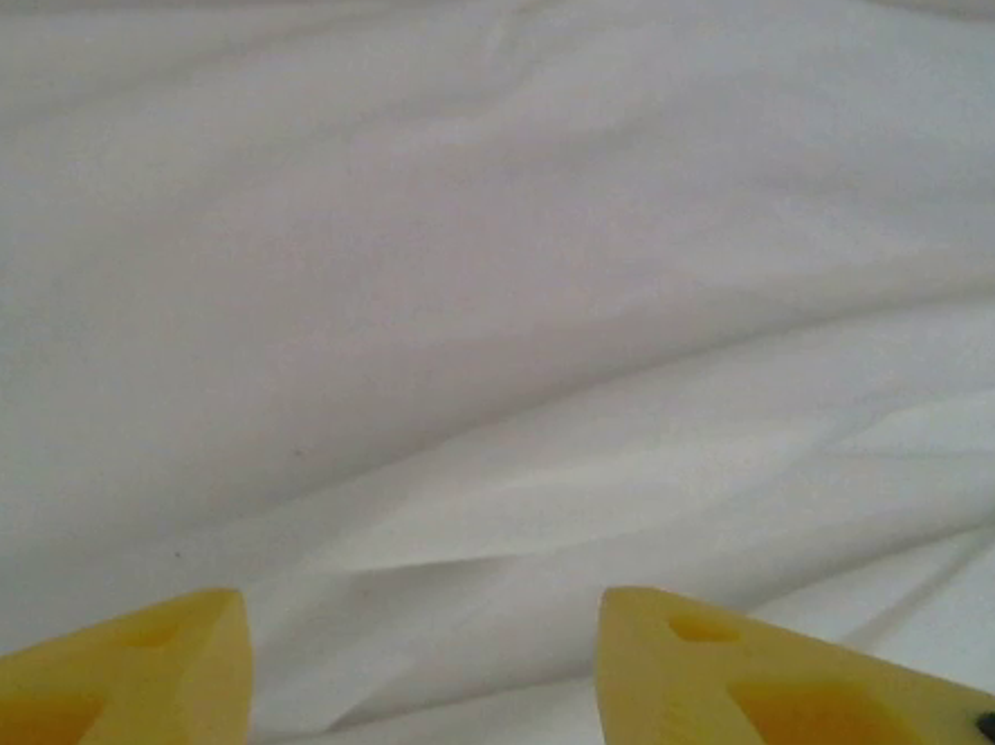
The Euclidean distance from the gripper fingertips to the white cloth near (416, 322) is 9.5 cm.
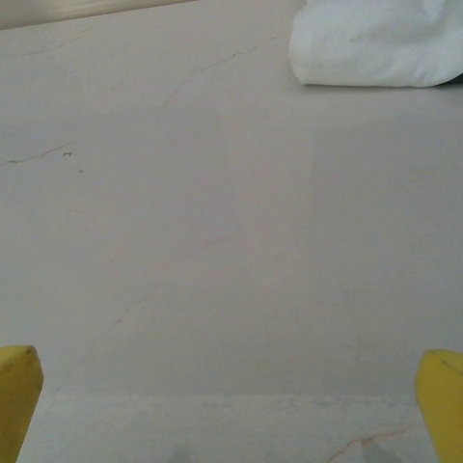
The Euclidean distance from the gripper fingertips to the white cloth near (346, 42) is 22.8 cm.
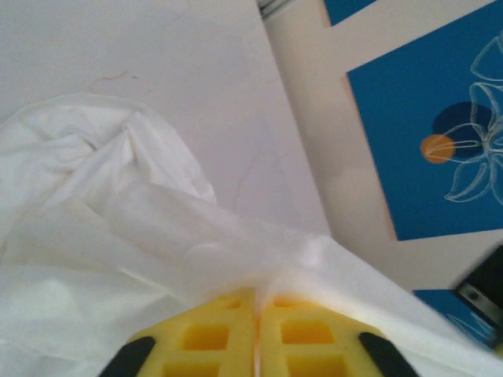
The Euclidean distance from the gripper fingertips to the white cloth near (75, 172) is 31.1 cm.
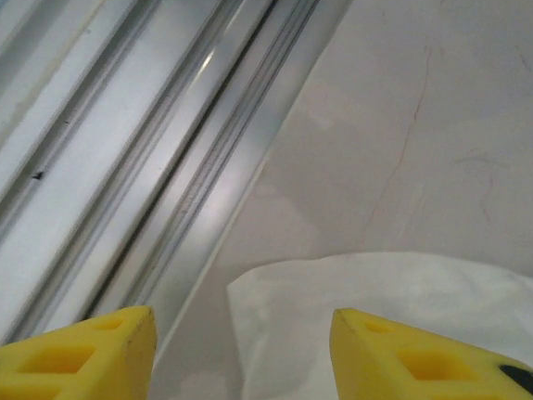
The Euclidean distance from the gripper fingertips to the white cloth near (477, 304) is 13.6 cm.
